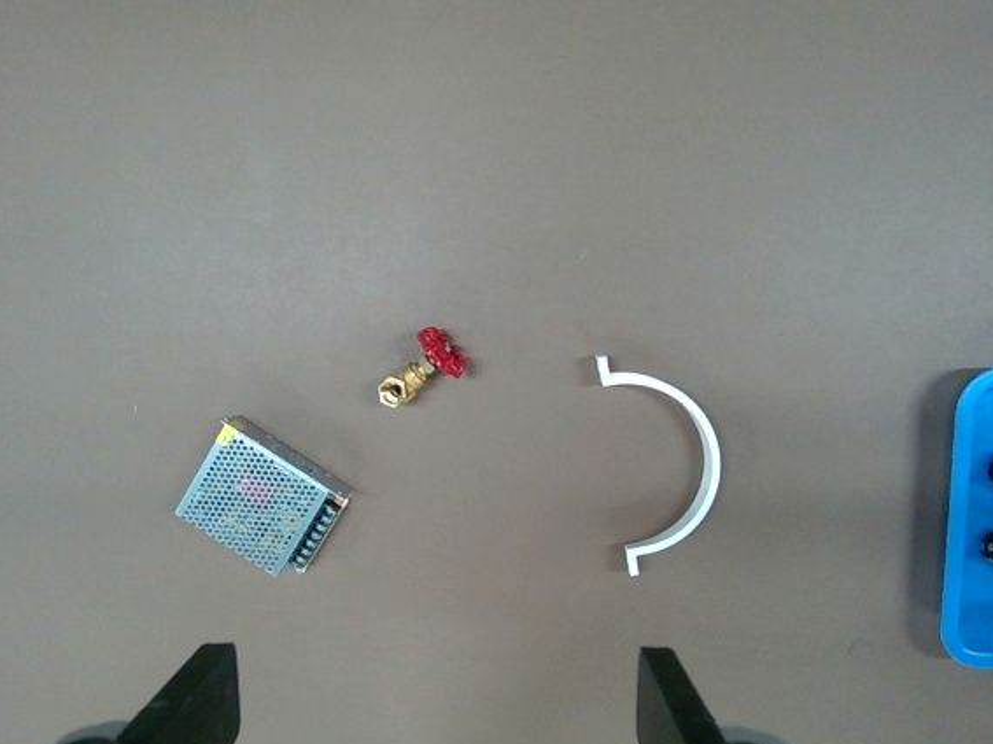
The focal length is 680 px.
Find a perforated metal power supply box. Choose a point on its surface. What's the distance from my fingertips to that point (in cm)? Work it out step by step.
Where the fingertips would meet: at (437, 684), depth ≈ 16.4 cm
Perforated metal power supply box: at (258, 498), depth ≈ 60.7 cm
Ahead = object depth - fingertip depth = 60.7 - 16.4 = 44.3 cm
Right of the fingertips ≈ -18.8 cm
Down from the fingertips ≈ 0.1 cm
Distance = sqrt(ahead^2 + right^2 + down^2) = sqrt(44.3^2 + (-18.8)^2 + 0.1^2) = 48.1 cm
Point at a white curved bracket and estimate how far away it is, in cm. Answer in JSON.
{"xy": [710, 480], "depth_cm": 59.1}
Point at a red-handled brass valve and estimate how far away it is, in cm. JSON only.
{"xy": [445, 357], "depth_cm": 57.1}
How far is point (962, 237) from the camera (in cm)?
56.7
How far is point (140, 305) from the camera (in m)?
0.62
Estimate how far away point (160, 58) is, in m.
0.58
